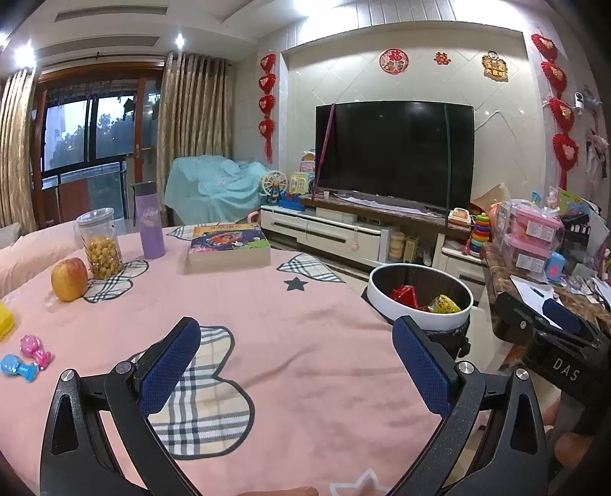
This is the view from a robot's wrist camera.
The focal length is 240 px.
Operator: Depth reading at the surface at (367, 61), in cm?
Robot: Approx. 140.7 centimetres.
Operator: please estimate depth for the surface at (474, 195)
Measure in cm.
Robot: Approx. 116.0 centimetres.
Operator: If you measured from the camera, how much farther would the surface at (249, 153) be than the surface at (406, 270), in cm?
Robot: Approx. 211.0 centimetres.
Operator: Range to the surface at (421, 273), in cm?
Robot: Approx. 44.8 centimetres.
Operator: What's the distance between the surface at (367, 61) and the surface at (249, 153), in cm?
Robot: Approx. 167.5 centimetres.
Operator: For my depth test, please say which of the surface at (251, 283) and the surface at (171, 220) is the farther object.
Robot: The surface at (171, 220).
